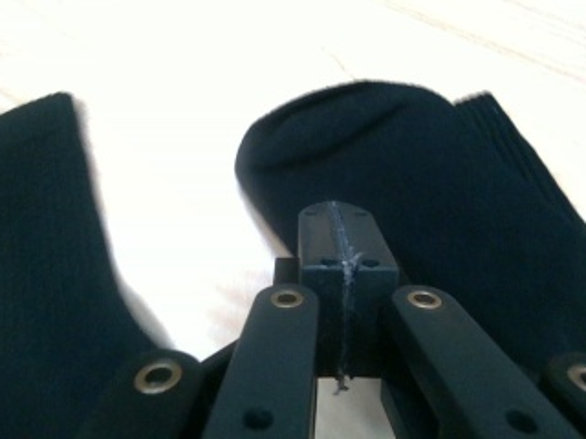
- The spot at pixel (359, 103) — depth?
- 15.8 cm.
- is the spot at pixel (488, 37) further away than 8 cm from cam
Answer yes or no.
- Yes.
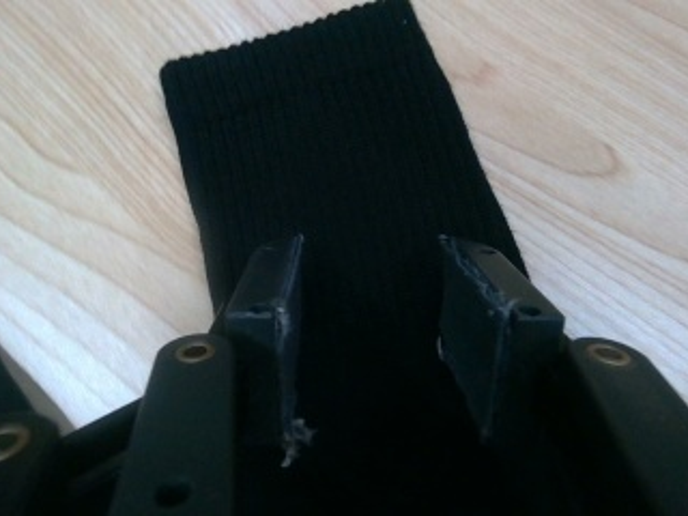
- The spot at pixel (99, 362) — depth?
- 10.9 cm.
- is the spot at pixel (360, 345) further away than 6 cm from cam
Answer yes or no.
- Yes.
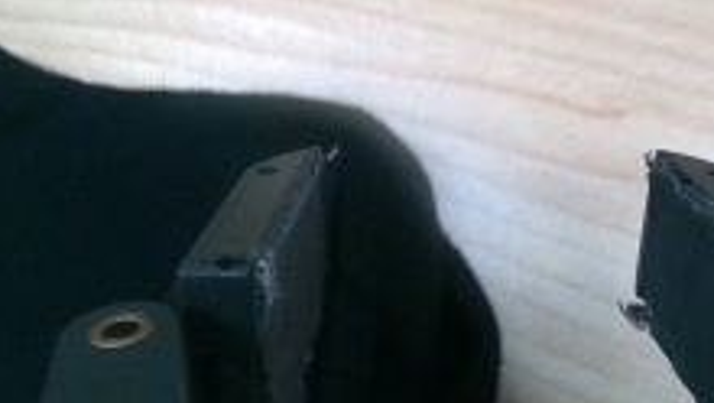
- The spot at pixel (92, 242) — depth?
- 15.4 cm.
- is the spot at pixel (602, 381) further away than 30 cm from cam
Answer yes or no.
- No.
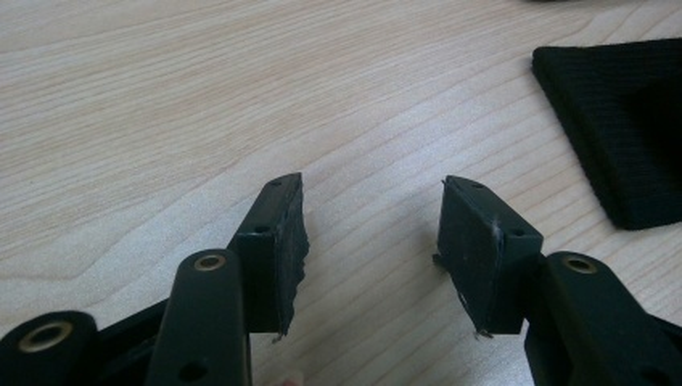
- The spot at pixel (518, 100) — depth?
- 13.4 cm.
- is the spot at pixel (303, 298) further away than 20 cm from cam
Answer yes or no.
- No.
